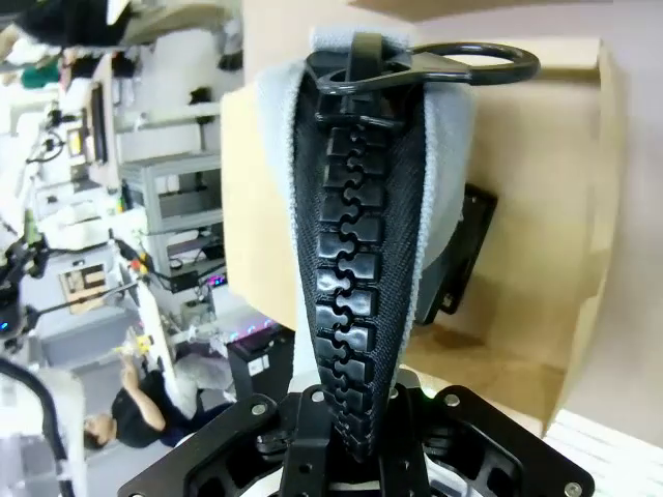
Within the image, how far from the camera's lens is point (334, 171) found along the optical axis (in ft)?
0.258

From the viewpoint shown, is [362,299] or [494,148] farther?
[494,148]

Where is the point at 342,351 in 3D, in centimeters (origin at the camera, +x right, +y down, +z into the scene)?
(0.2, 2.1, 8.1)

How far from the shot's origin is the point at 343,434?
87 millimetres

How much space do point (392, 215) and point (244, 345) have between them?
1.930 m

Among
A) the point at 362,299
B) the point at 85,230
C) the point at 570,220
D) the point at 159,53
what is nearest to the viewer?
the point at 362,299

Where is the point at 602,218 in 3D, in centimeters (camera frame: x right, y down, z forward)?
(13.9, -1.9, 15.9)

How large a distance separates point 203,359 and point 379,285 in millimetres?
2329

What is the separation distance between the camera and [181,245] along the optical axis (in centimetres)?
181.6

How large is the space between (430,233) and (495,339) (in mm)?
272

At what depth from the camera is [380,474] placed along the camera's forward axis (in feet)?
0.258

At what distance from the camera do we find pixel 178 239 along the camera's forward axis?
5.796 ft

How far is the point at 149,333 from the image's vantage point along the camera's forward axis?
1930 mm

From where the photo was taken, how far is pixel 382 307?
7.8 centimetres

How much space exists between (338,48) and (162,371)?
227.1 cm

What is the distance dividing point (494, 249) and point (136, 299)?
6.954ft

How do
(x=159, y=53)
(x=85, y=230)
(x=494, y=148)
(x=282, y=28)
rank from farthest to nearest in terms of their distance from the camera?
(x=159, y=53) > (x=85, y=230) > (x=282, y=28) > (x=494, y=148)

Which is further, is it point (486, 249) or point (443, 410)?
point (486, 249)

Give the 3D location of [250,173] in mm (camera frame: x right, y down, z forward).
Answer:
(-82, -83, 369)

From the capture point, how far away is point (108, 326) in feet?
14.644

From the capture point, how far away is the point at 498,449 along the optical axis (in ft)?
0.262

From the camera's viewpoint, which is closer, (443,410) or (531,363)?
(443,410)
